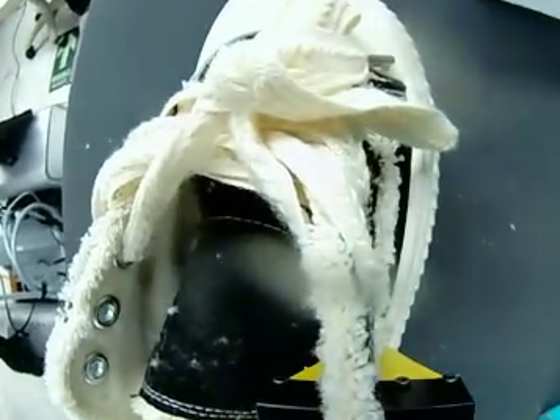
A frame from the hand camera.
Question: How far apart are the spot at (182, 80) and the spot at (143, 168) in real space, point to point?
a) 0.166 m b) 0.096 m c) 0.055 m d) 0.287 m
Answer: a) 0.166 m

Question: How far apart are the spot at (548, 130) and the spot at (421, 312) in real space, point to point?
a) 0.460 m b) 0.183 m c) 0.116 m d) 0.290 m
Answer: b) 0.183 m

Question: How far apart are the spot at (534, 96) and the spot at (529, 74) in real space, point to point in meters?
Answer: 0.021 m

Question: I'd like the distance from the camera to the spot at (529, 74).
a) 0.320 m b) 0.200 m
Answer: b) 0.200 m

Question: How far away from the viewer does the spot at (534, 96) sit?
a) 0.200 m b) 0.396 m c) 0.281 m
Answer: a) 0.200 m

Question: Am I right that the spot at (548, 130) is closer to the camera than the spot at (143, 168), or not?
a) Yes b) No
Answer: b) No

